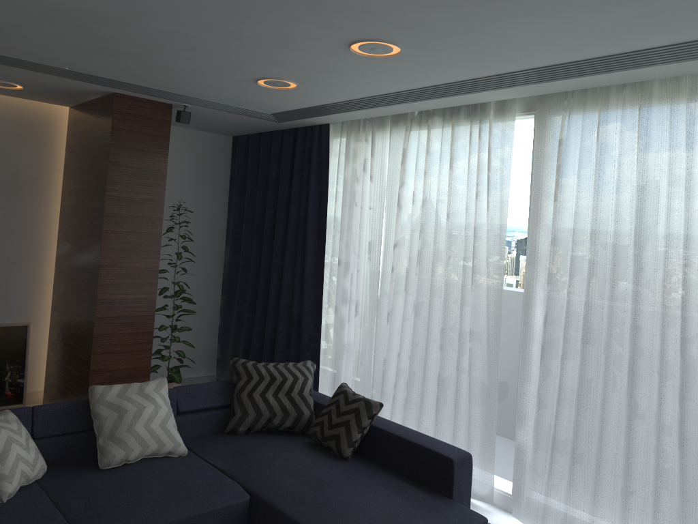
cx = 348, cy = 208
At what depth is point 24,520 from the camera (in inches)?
103

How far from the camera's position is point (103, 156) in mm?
4471

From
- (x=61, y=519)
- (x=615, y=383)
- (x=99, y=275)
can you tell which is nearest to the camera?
(x=61, y=519)

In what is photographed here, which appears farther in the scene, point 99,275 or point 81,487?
point 99,275

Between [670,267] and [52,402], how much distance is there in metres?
4.63

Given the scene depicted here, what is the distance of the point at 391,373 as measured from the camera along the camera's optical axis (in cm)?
446

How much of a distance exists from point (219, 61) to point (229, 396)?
2.17 metres

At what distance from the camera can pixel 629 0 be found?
214cm

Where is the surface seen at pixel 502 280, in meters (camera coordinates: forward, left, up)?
(3.80, -0.97, -0.46)

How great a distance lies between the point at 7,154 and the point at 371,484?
394cm

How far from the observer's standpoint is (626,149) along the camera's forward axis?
3247 millimetres

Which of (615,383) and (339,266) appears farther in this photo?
(339,266)

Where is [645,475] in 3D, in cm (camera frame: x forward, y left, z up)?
(306, -151, -136)

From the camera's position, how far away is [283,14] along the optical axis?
2540mm

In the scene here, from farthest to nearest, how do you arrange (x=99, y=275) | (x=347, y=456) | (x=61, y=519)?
1. (x=99, y=275)
2. (x=347, y=456)
3. (x=61, y=519)

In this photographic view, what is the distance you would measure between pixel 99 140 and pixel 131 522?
9.27 ft

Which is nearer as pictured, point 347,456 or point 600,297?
point 600,297

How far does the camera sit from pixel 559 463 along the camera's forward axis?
3393mm

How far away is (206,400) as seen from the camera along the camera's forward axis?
3.88m

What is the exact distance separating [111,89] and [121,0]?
1946mm

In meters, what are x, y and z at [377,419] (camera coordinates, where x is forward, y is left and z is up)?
(3.73, -0.18, -1.31)

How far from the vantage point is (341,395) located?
3818mm

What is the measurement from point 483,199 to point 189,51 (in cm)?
204
